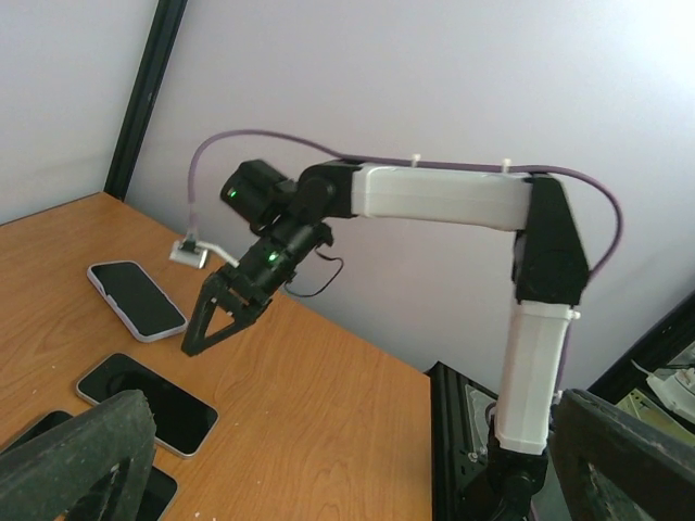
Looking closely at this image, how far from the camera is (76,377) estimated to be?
46.2cm

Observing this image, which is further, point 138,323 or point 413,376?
point 413,376

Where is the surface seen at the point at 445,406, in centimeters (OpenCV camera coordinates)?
(18.0, 25.6, 74.9)

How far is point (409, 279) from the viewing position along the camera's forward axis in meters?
0.803

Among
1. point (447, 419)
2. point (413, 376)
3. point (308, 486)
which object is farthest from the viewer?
point (413, 376)

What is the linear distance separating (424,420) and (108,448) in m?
0.681

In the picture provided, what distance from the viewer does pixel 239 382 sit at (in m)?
0.570

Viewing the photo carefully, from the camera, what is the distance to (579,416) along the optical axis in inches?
3.26

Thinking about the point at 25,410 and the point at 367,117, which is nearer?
the point at 25,410

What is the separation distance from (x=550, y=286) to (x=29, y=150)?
2.239ft

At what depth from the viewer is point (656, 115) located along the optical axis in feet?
2.055

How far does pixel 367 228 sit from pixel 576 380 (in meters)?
0.501

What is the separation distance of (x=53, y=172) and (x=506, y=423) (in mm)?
729

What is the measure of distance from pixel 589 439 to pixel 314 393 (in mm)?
572

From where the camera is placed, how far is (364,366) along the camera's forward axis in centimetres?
73.4

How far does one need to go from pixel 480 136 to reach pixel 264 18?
393 mm

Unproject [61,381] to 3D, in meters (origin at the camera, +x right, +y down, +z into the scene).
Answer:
(-0.303, 0.128, 0.450)

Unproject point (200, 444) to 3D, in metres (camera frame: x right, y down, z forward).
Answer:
(-0.158, 0.201, 0.463)

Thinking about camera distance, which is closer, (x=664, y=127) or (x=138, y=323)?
(x=138, y=323)

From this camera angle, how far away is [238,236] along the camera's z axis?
826 mm

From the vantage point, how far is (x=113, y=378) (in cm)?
47.5

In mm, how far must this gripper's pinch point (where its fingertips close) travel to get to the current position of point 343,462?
504

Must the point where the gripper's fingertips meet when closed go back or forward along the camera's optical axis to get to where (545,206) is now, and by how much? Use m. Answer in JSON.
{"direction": "forward", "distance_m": 0.302}

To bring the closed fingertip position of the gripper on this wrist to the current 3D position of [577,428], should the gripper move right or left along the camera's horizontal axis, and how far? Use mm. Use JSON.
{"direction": "right", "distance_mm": 45}

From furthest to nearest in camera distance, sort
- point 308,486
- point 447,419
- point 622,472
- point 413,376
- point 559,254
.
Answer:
point 413,376 → point 447,419 → point 308,486 → point 559,254 → point 622,472

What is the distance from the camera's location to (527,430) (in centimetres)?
47.5

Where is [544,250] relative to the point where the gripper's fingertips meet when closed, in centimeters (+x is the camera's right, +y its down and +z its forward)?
(19.1, -4.6, 31.0)
